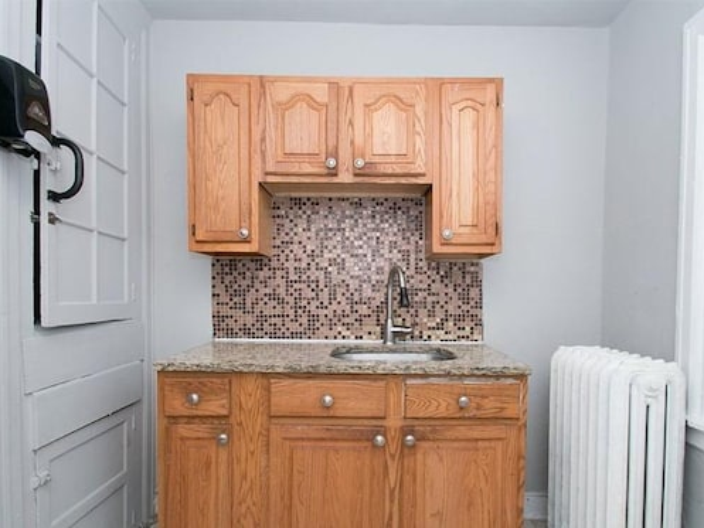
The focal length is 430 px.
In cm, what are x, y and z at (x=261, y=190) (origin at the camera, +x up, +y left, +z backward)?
(33, 40, -192)

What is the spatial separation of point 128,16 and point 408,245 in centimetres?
167

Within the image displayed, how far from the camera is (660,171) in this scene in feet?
5.71

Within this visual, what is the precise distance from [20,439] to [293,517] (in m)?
0.92

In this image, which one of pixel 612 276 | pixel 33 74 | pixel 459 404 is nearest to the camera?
pixel 33 74

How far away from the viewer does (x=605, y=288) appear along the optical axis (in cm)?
216

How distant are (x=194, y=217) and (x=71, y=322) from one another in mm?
602

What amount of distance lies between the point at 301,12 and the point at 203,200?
1065mm

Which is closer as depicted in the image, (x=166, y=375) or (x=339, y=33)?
(x=166, y=375)

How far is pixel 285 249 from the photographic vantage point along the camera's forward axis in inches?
86.0

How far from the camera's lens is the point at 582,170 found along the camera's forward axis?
2193 mm

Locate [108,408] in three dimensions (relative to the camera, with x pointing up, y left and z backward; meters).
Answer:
(-0.59, 1.00, -1.78)

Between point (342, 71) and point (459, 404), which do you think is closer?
point (459, 404)

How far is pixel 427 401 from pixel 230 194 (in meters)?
1.15

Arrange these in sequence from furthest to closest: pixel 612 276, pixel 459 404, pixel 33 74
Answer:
pixel 612 276, pixel 459 404, pixel 33 74

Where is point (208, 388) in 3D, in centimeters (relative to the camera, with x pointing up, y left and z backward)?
(-46, 53, -159)

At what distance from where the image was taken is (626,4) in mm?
2000

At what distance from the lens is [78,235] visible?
1592 millimetres

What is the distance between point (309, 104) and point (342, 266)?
2.60 ft

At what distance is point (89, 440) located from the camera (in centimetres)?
167

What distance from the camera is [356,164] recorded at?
1817 mm

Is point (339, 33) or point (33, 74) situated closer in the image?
point (33, 74)

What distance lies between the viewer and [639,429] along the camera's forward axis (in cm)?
143
